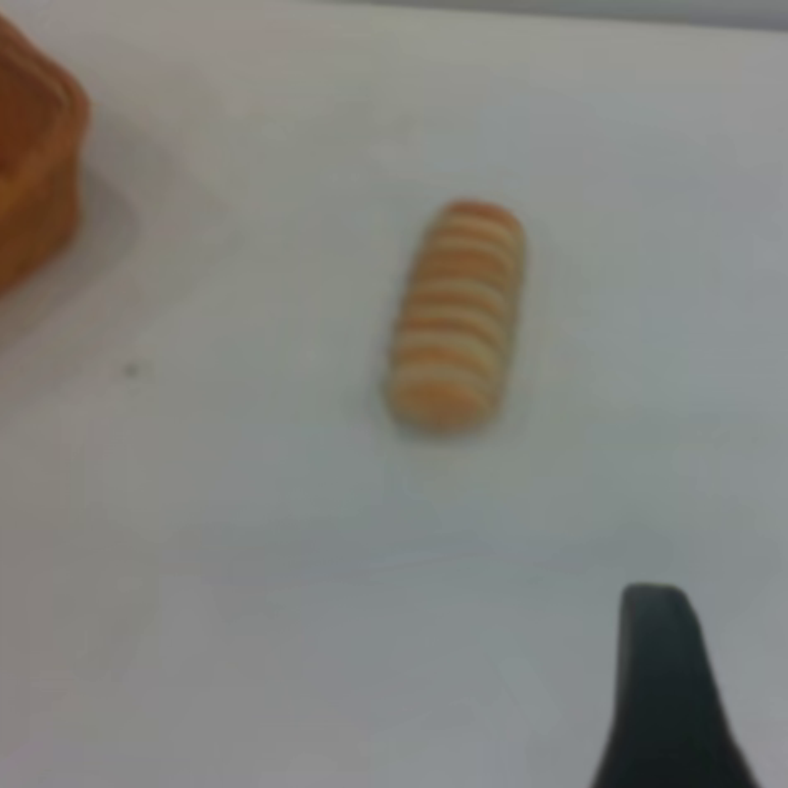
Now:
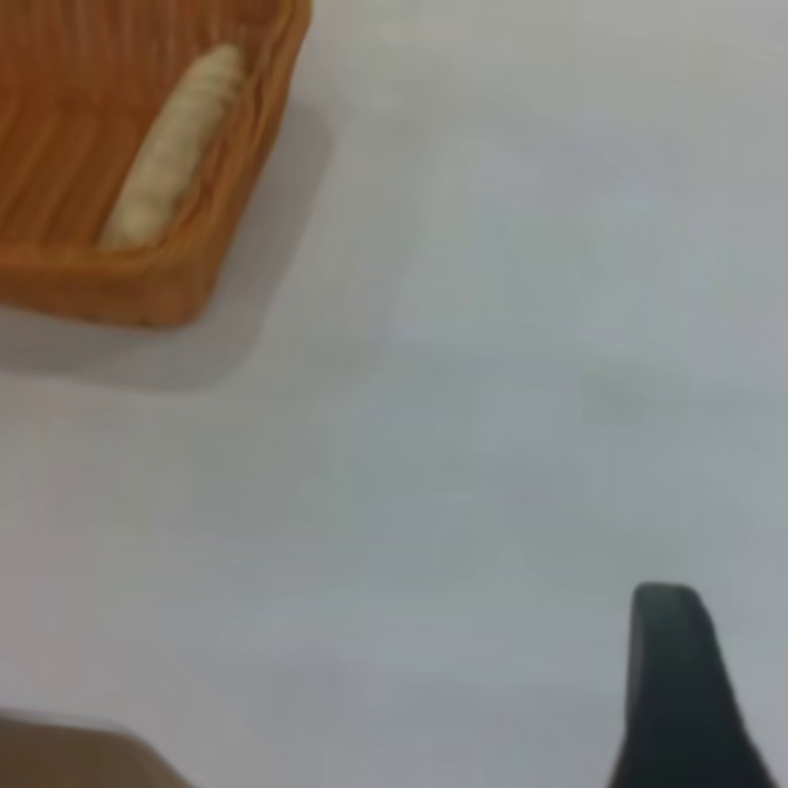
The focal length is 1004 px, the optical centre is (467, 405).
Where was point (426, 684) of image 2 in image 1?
out of view
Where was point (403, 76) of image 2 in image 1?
[399, 190]
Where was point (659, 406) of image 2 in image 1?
[660, 513]
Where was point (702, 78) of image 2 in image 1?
[690, 180]
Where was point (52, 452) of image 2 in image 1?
[66, 583]
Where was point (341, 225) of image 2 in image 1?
[343, 341]
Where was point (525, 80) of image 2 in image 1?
[518, 188]
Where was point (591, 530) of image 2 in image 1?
[597, 644]
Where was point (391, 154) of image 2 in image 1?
[390, 268]
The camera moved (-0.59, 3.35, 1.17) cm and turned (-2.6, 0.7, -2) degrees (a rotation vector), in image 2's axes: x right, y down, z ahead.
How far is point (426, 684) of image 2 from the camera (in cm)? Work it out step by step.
Match in image 1: out of view, so can't triangulate
Depth ≈ 41.7 cm
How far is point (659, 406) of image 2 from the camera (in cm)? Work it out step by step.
Match in image 1: (660, 513)
Lens distortion: small
With the camera's turn undone = (660, 513) rotated by (2.6, -0.7, 2) degrees = (644, 473)
Shift in y = 473 − 406 = 67 px
Pixels from centre = 473 − 405 = 68 px
Depth = (focal length × move down − pixels from centre × move ahead) ÷ shift = (1004 × 3.35 − 68 × 1.17) ÷ 67 = (3363.4 − 79.56) ÷ 67 = 3283.84 ÷ 67 = 49.0 cm
